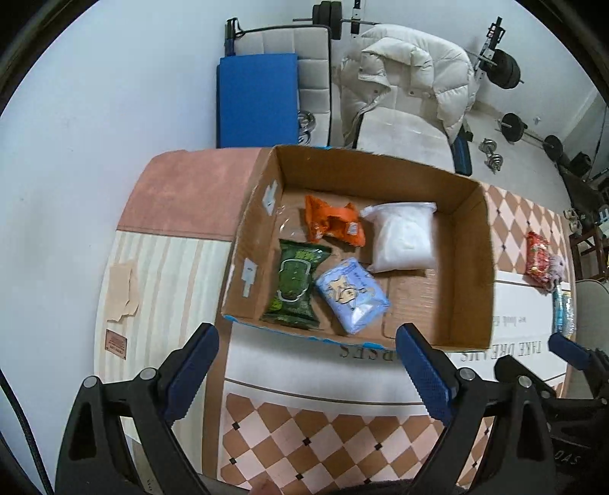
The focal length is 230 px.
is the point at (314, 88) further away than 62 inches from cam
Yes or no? no
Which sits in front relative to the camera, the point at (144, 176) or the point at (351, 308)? the point at (351, 308)
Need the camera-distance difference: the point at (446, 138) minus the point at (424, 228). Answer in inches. approx. 19.0 inches
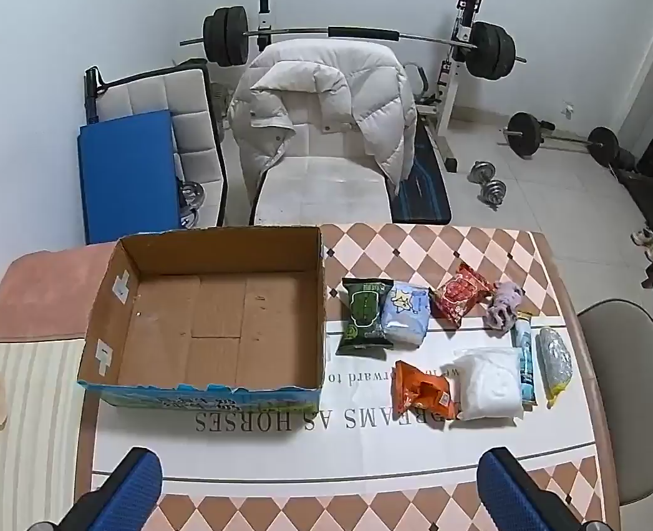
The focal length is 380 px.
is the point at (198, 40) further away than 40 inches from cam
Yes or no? yes
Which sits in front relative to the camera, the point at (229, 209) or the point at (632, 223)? the point at (229, 209)
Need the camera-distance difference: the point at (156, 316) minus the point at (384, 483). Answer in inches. approx. 5.3 inches
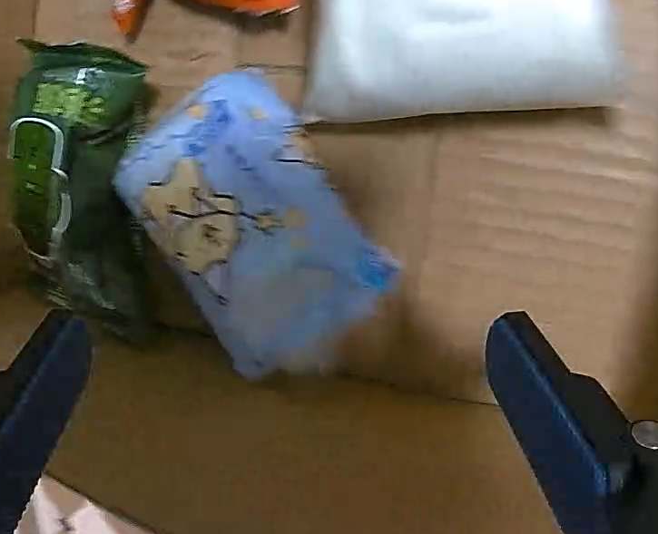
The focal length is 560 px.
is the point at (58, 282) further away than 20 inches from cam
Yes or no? no
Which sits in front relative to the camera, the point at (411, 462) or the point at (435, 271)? the point at (411, 462)
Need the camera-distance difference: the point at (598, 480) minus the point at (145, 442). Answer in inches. approx. -3.7 inches
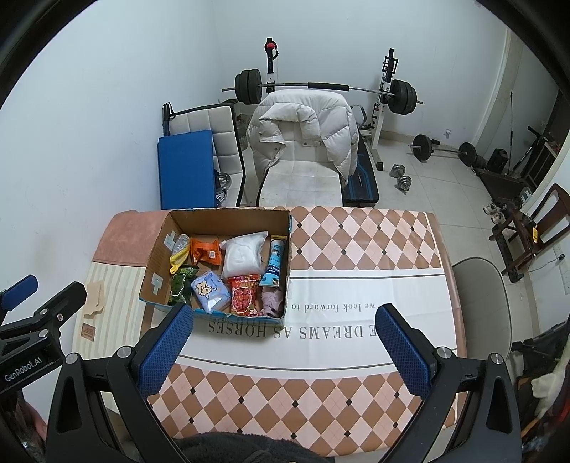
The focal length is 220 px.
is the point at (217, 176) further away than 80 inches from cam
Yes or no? no
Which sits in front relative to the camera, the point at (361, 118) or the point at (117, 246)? the point at (117, 246)
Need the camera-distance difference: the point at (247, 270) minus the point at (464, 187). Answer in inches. approx. -46.2 inches
